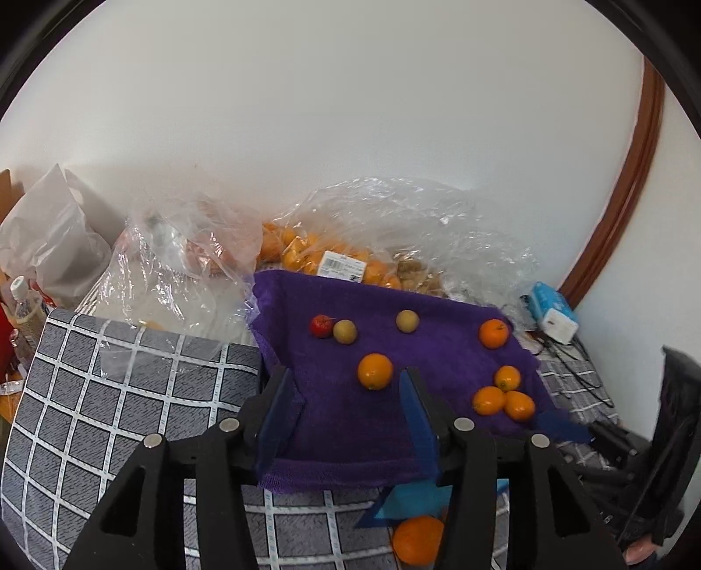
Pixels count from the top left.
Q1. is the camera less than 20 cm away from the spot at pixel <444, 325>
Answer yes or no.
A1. no

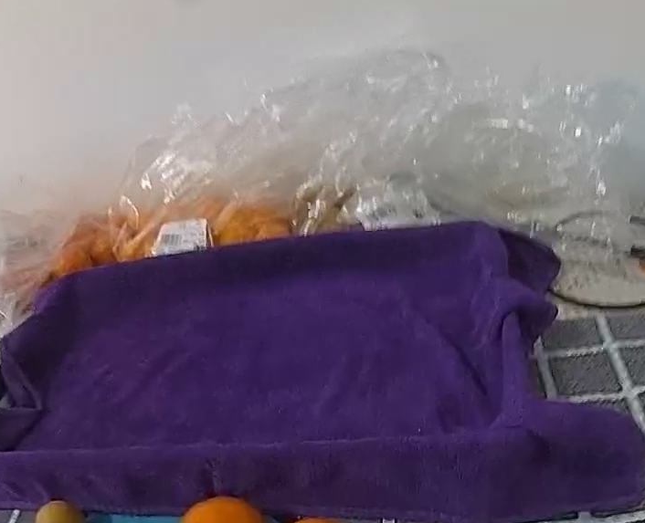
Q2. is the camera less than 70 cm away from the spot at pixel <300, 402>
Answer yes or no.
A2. yes

